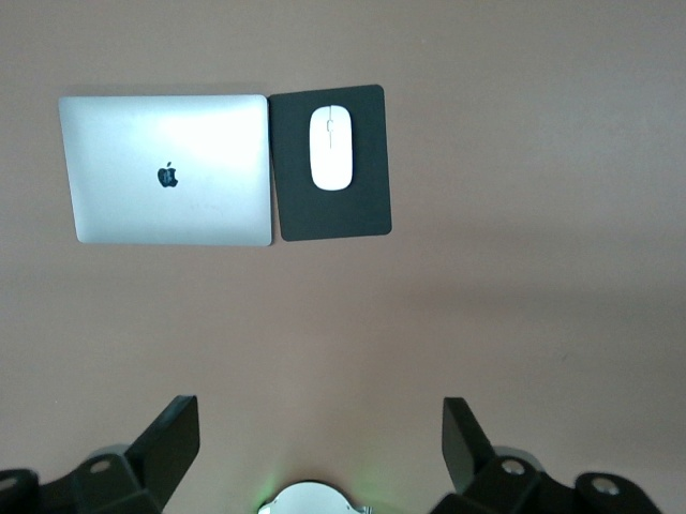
- Tell me how far into the scene pixel (194, 64) sits, measured from the camera.
Options: 29.0cm | 57.2cm
- 57.2cm
- Tell me how far into the scene pixel (560, 375) sits, measured from the camera.
Options: 64.4cm | 29.9cm | 20.4cm | 43.9cm
- 64.4cm
- Tell me how far into the scene pixel (551, 200) sits, measured from the camera.
Options: 29.4cm | 58.7cm | 14.7cm
- 58.7cm
- Tell me how far into the scene pixel (143, 80) sits, measured from the camera.
Options: 141.9cm | 90.7cm | 58.0cm | 221.8cm
- 58.0cm
- Tell me how far into the scene pixel (134, 220) sits, measured from the camera.
Options: 62.0cm | 121.3cm
- 62.0cm
- Tell me how far into the scene pixel (642, 168) sits, measured from the camera.
Options: 57.1cm | 38.4cm | 17.3cm | 25.8cm
- 57.1cm
- How far does the camera sit from pixel (301, 472)?
Options: 718.9cm | 70.6cm | 331.7cm | 153.1cm
- 70.6cm
